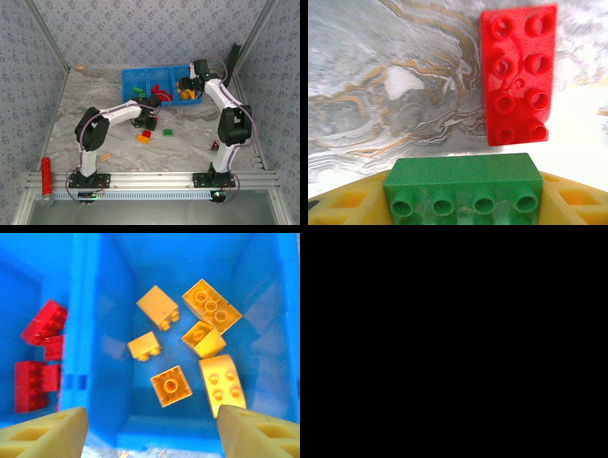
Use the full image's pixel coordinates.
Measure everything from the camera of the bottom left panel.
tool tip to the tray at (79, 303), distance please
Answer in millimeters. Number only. 99
